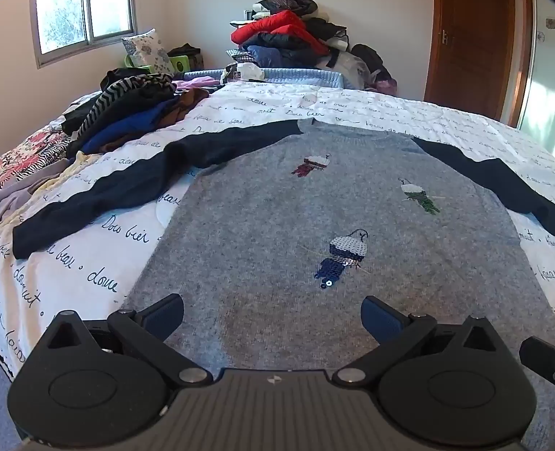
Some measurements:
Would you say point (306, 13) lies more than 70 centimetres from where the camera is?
Yep.

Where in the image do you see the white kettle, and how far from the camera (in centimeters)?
Not in frame.

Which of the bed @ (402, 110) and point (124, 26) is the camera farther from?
point (124, 26)

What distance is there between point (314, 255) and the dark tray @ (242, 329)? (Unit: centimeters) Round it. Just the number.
No dark tray in this image.

